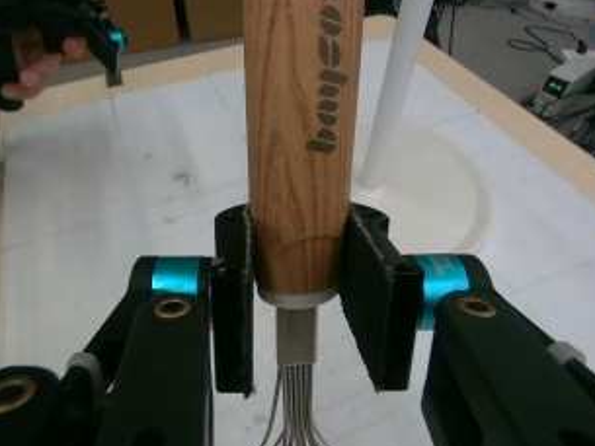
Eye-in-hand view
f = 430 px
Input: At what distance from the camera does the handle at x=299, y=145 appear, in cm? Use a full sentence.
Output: The handle at x=299, y=145 appears at a camera distance of 8.4 cm.
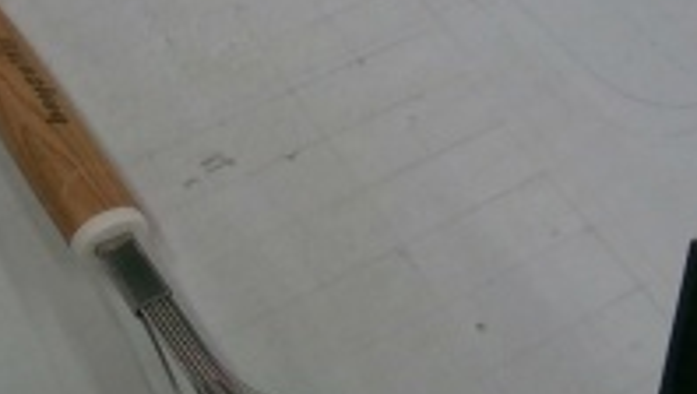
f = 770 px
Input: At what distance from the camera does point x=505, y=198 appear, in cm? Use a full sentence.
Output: Point x=505, y=198 appears at a camera distance of 21.5 cm.
